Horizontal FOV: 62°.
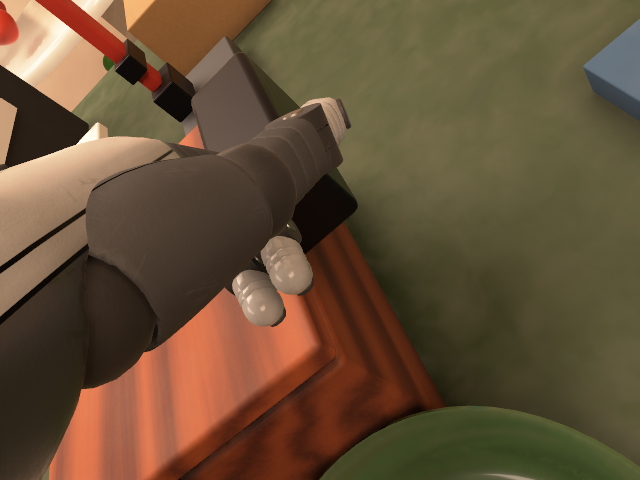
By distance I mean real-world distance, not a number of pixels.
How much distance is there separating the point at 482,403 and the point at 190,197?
30.7 centimetres

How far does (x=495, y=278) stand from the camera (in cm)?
38.5

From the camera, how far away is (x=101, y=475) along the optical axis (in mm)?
315

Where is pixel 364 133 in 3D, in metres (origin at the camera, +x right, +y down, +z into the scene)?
(0.046, -0.111, 0.556)

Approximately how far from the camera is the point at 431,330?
39.8 centimetres

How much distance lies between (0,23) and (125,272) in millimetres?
1592

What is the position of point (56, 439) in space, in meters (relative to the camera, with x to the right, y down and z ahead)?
(-0.035, 0.026, 0.070)

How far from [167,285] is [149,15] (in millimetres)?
844

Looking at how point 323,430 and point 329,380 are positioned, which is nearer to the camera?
point 329,380

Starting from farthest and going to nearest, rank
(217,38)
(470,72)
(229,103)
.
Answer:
(217,38)
(470,72)
(229,103)

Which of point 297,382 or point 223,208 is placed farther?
point 297,382

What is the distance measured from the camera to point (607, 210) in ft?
1.173

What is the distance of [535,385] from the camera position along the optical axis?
13.15 inches

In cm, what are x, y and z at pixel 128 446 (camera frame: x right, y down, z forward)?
(-11.2, 12.1, 31.3)

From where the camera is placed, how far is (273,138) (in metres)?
0.125

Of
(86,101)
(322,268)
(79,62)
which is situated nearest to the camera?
(322,268)

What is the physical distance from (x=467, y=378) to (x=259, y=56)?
23.49 inches

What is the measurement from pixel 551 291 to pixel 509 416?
113 millimetres

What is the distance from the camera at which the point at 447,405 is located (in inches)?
14.30

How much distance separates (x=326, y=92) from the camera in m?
0.636

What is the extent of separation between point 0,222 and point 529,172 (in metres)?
0.398

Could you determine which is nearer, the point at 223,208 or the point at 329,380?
the point at 223,208

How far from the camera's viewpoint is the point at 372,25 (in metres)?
0.642
